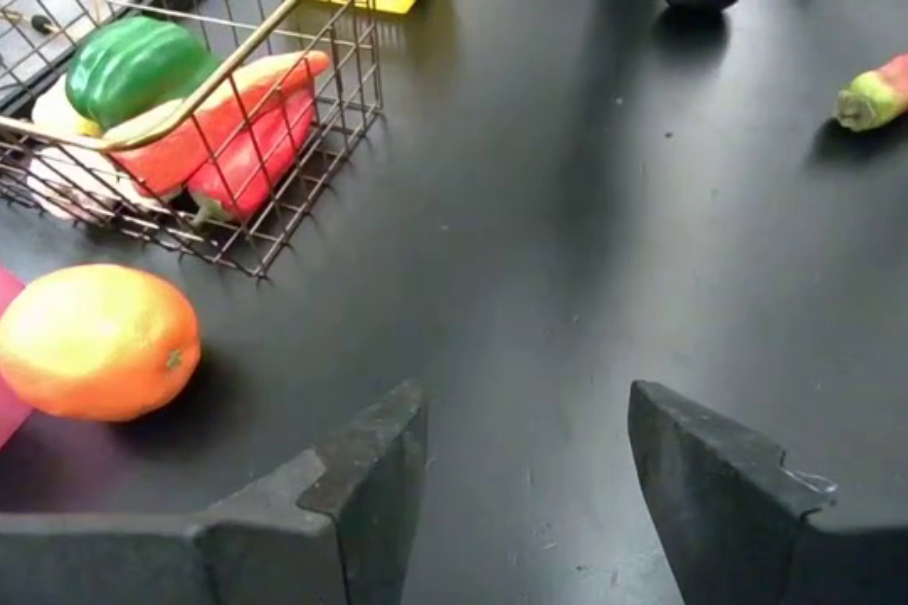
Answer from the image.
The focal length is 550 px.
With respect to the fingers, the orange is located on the left.
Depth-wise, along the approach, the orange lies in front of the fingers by 10 centimetres.
